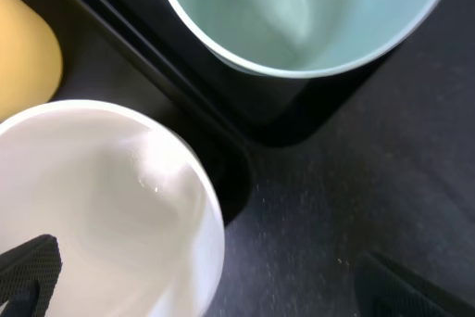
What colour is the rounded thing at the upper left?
Yellow
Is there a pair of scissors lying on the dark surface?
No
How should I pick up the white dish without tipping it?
Grip the rim gently, keep it level
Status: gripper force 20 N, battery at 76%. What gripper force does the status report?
20 N
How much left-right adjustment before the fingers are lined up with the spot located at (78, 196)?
About 6.0 cm to the left, I think.
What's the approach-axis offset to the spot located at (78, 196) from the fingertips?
4.3 cm ahead.
